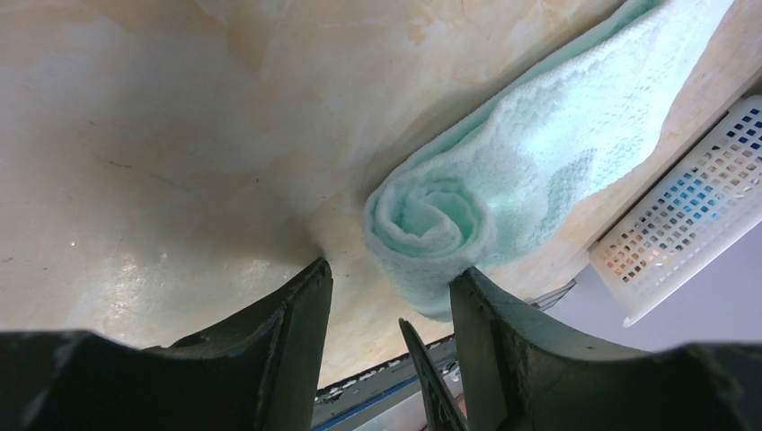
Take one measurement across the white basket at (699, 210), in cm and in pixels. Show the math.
Actual size ≈ 10.9 cm
Edge pixels: (661, 180), (728, 246)
Size in pixels = √((728 − 661)² + (246 − 180)²) = 94 px
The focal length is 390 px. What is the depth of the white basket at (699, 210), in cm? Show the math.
Depth = focal length × actual size ÷ size in pixels = 390 × 10.9 ÷ 94 = 45.2 cm
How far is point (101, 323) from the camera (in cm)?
10.4
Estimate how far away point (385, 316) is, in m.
0.237
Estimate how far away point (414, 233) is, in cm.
13.6
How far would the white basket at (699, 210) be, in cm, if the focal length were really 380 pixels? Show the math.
Depth = focal length × actual size ÷ size in pixels = 380 × 10.9 ÷ 94 = 44.1 cm
